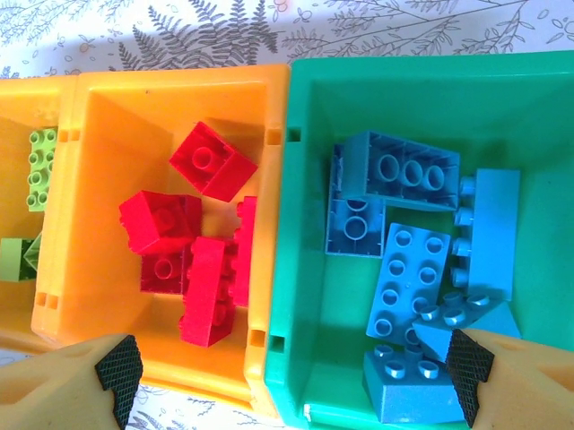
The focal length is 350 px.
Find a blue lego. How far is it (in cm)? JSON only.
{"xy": [482, 248], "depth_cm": 16.8}
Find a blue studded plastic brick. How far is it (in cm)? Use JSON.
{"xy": [417, 251], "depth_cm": 18.6}
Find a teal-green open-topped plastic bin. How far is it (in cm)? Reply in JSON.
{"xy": [499, 109], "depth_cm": 15.8}
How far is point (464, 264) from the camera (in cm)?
17.8
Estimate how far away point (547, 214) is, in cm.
14.1
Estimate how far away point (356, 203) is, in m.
0.20
